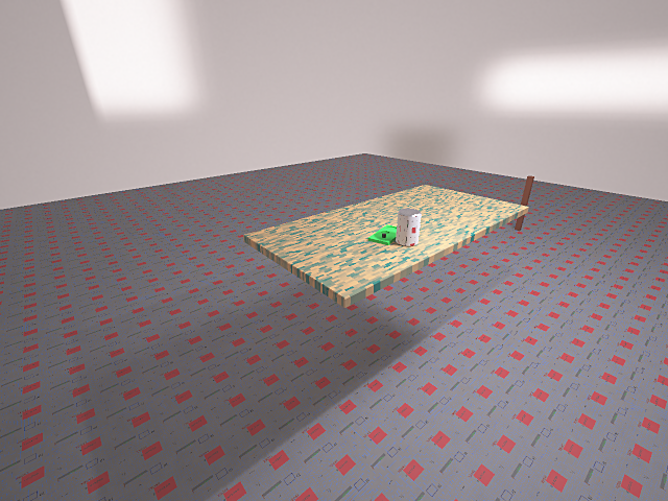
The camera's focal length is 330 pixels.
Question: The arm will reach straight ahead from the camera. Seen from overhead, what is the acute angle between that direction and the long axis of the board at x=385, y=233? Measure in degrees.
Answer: 34

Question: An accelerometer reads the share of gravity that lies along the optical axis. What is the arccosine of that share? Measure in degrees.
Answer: 65

